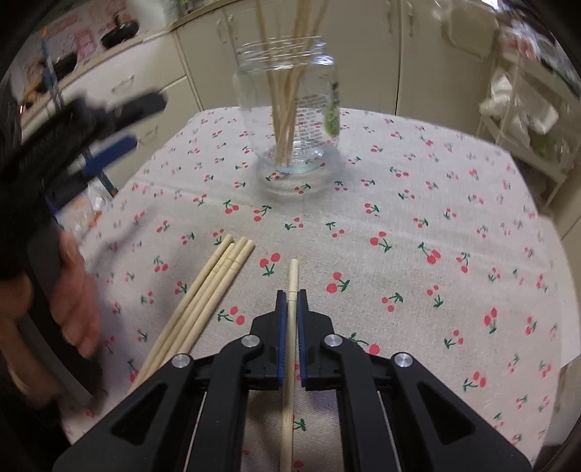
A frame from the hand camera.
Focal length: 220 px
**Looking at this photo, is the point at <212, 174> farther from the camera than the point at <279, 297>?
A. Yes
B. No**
A

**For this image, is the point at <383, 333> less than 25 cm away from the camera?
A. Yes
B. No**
A

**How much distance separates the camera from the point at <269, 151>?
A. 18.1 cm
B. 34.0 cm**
A

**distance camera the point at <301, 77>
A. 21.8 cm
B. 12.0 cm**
B

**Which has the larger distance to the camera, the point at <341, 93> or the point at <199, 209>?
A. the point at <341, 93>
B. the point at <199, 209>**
A

